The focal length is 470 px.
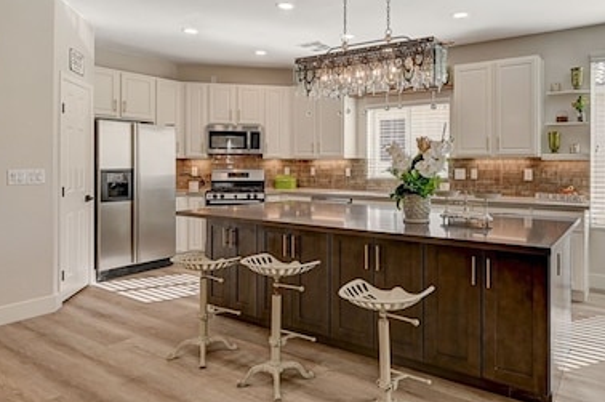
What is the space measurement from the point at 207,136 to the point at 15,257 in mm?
3110

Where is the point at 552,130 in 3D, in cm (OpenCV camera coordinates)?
(276, -77, 487)

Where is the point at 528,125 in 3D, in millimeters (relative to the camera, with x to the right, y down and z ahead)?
(2466, -817, 4829)

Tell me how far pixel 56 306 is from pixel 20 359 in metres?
1.14

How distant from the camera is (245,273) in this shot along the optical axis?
160 inches

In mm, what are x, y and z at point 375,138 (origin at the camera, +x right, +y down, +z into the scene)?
(1063, -903, 6659)

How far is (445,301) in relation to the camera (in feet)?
9.18

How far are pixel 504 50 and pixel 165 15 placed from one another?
12.2 ft

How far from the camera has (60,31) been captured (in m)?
4.47

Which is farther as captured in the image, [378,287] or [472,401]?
[378,287]

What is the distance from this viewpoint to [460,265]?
2718 millimetres

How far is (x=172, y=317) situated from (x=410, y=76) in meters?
2.85

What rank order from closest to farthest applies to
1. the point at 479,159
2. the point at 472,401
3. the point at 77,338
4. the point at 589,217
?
the point at 472,401 → the point at 77,338 → the point at 589,217 → the point at 479,159

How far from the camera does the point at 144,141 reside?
19.6ft

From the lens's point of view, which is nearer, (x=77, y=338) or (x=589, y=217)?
(x=77, y=338)

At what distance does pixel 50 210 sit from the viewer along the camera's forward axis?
4482 mm

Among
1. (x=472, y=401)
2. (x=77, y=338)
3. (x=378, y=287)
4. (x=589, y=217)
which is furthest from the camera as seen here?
(x=589, y=217)

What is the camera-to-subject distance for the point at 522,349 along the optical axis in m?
2.51

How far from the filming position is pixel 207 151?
6917 mm

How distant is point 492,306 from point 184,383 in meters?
1.87

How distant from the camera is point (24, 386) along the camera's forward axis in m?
3.09

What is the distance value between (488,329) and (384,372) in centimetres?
70

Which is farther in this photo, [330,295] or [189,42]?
[189,42]
